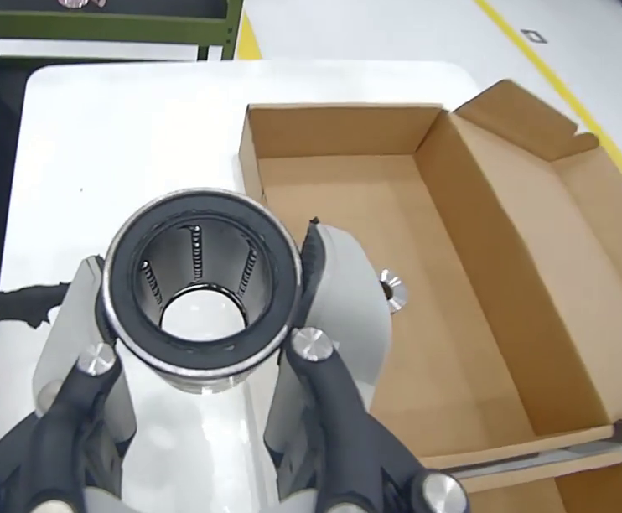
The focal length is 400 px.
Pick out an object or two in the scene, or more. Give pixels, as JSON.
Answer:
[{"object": "hollow metal bearing", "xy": [202, 334]}]

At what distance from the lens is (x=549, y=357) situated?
0.345 metres

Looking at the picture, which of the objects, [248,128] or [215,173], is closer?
[248,128]

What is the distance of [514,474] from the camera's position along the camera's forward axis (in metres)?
0.265

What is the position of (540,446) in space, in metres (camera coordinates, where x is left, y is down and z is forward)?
(-0.144, 0.120, 0.279)

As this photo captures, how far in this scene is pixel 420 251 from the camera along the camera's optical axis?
420 mm

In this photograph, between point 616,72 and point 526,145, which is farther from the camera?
point 616,72

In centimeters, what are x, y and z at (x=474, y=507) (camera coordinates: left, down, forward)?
(-11.9, 18.3, 31.3)

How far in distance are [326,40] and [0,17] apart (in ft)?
4.225

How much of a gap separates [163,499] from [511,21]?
2547 mm

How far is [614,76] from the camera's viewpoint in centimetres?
206.9

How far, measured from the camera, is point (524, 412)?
0.362m

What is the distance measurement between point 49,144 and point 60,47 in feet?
3.654

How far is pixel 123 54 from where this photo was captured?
116.5 cm

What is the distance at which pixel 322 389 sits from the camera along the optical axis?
0.270 ft

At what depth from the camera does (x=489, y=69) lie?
1.825 m

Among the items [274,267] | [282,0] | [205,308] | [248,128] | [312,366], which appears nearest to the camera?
[312,366]

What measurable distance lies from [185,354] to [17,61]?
1347 mm
